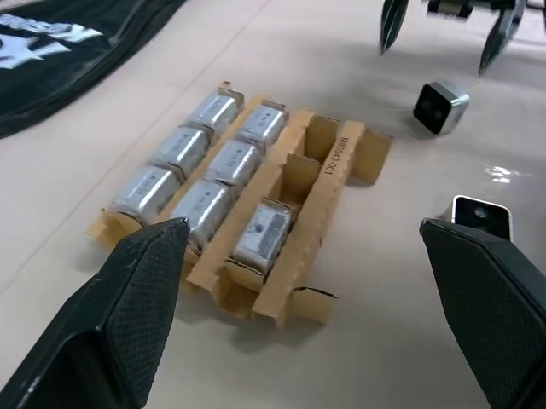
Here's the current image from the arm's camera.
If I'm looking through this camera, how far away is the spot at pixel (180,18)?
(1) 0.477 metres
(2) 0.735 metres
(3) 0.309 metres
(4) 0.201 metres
1
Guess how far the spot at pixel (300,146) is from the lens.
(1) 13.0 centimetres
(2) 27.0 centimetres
2
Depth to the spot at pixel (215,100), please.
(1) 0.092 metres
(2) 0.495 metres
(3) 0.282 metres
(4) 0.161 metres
3
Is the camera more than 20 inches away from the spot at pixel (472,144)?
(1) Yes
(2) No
2
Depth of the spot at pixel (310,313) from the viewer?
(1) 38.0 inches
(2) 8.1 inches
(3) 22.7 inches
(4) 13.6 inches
2
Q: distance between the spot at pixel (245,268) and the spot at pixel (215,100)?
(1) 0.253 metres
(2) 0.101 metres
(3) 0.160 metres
3
